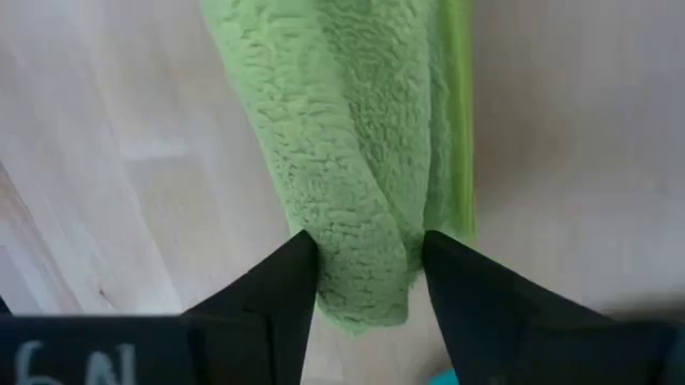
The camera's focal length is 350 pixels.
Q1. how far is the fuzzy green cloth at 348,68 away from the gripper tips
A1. 2.2 in

